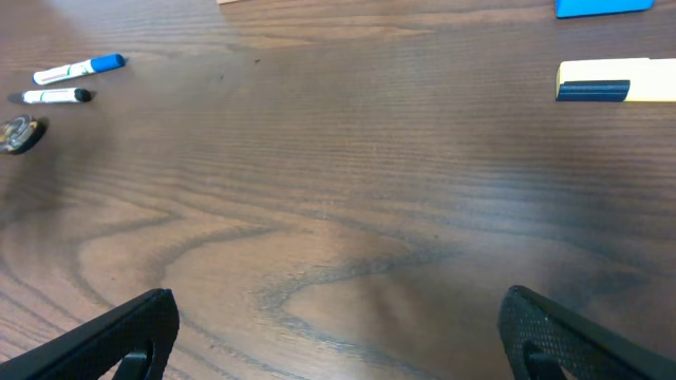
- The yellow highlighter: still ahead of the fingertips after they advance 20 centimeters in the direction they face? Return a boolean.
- False
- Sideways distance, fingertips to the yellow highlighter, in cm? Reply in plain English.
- Approximately 16.1 centimeters right.
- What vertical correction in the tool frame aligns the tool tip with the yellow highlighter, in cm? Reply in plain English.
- Approximately 4.8 centimeters up.
